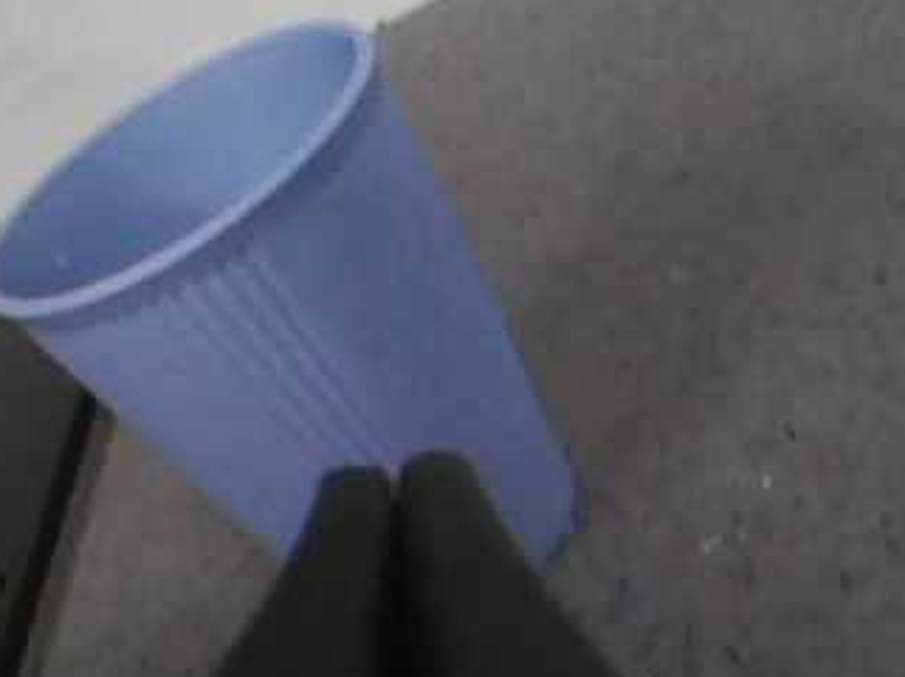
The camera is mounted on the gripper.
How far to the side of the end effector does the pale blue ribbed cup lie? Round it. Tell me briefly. It's 2 centimetres left.
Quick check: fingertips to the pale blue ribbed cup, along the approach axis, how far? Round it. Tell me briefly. Approximately 10 centimetres.
